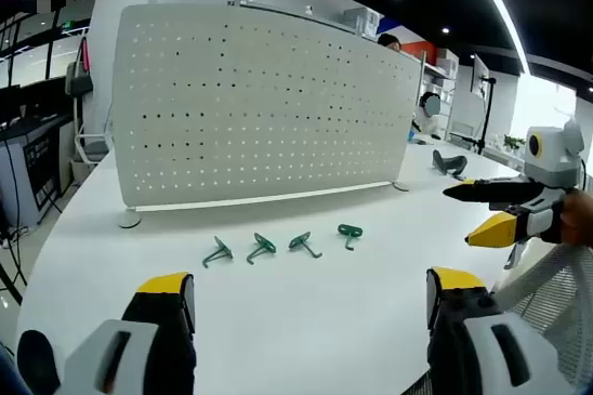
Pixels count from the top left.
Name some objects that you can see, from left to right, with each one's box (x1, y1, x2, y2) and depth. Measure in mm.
- white pegboard: [113, 4, 419, 207]; 352 mm
- green hook: [202, 236, 234, 268]; 304 mm
- green hook: [247, 233, 276, 265]; 321 mm
- green hook: [338, 224, 363, 251]; 387 mm
- black plastic object: [433, 149, 467, 177]; 870 mm
- computer monitor: [470, 54, 489, 101]; 1516 mm

